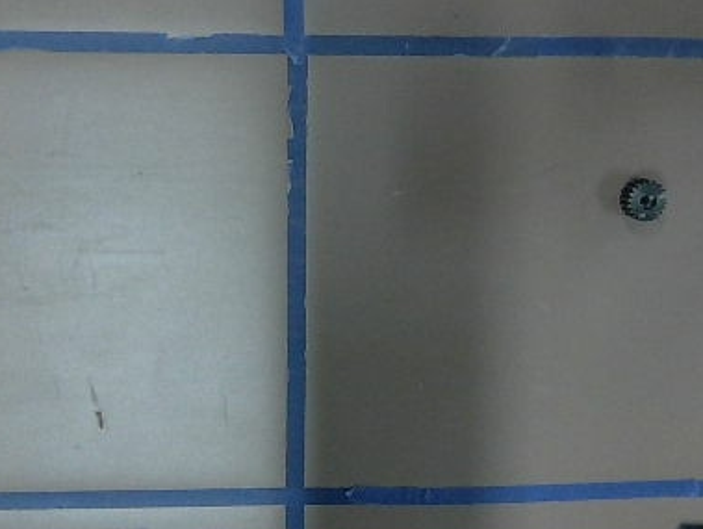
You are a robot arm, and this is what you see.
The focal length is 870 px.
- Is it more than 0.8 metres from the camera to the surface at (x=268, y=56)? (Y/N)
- N
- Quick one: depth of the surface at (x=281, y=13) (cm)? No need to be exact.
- 43 centimetres
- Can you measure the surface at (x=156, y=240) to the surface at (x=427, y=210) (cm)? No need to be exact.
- 14 centimetres
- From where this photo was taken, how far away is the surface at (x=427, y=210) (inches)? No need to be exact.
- 18 inches
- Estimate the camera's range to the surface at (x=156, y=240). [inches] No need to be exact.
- 18 inches
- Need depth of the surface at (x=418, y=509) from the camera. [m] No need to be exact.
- 0.50 metres
